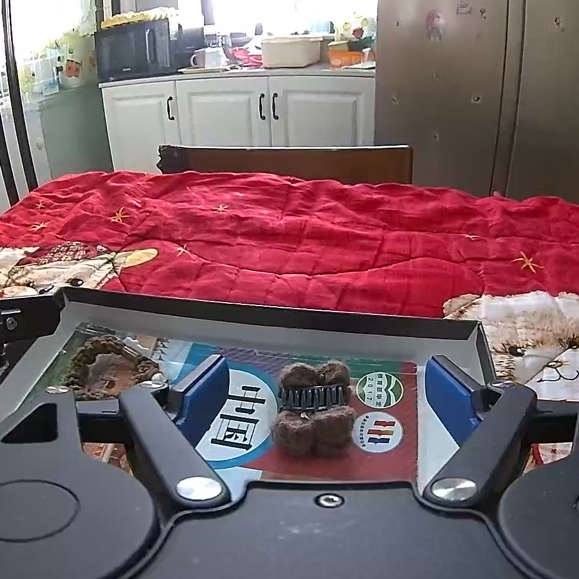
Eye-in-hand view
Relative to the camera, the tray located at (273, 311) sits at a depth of 29.1cm.
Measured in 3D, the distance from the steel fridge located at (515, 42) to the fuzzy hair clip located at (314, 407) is 127.2cm.
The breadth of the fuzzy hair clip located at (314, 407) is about 3.8cm.
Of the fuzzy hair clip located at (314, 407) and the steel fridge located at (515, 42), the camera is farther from the steel fridge.
